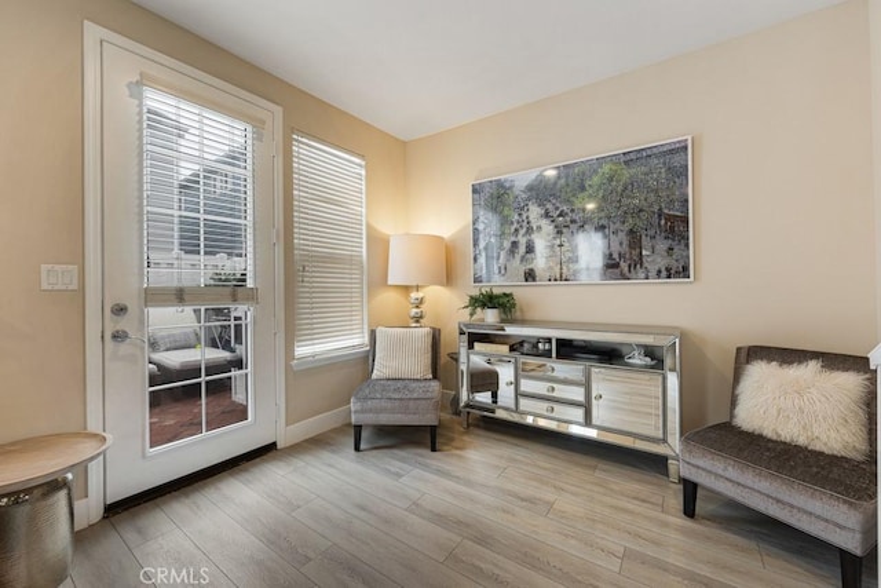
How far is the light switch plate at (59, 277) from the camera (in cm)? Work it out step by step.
Edge pixels: (40, 277), (78, 277)
Actual size ≈ 17.7 cm
Apparent size = 78 − 40 = 38 px
Focal length ≈ 350 px
Distance = focal length × actual size / apparent size = 350 × 17.7 / 38 = 163.0 cm
